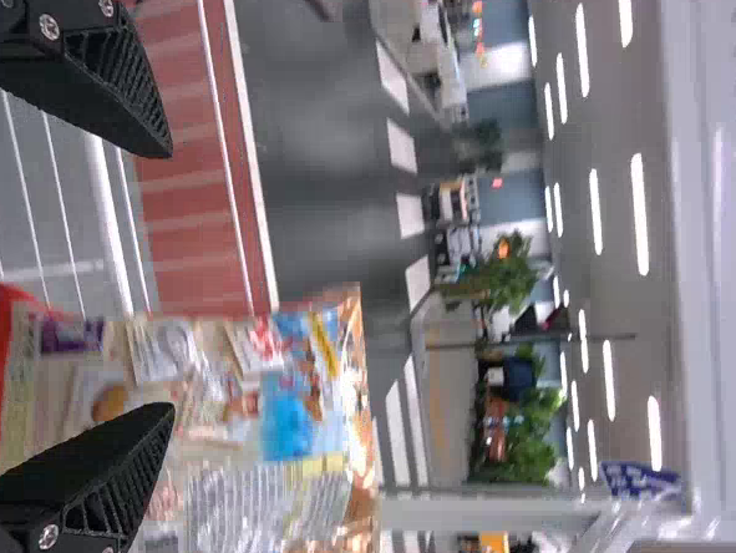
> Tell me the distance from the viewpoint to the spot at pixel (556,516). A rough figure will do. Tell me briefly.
Close to 0.28 m.
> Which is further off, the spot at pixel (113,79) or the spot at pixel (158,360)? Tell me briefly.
My answer is the spot at pixel (158,360).
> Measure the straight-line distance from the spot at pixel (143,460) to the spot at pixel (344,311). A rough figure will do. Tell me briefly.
About 0.17 m.
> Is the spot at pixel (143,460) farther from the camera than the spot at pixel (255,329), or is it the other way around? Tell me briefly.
The spot at pixel (255,329) is the farther one.
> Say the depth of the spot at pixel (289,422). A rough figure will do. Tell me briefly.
It's 0.25 m away.
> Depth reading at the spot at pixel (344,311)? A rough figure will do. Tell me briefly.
0.29 m.
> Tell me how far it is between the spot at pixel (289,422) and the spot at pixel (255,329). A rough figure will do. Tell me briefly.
0.05 m
